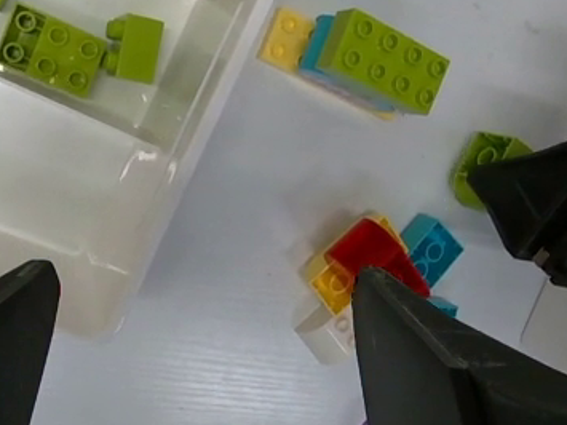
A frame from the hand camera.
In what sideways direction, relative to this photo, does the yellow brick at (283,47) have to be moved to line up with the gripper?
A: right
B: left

B

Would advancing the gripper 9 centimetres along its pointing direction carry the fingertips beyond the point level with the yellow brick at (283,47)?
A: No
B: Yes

A

